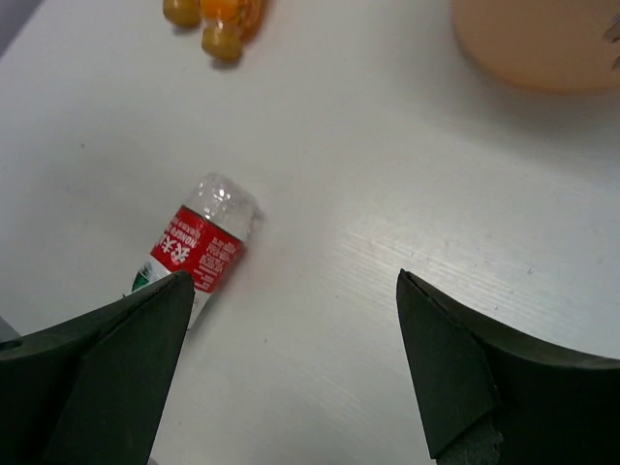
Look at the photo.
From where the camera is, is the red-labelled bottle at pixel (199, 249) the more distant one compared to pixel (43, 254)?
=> no
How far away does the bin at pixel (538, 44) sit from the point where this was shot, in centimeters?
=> around 27.4 cm
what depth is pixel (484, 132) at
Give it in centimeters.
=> around 32.5 cm
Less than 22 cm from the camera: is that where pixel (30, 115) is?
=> no
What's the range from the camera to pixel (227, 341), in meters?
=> around 0.331 m
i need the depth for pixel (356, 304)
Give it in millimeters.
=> around 311 mm
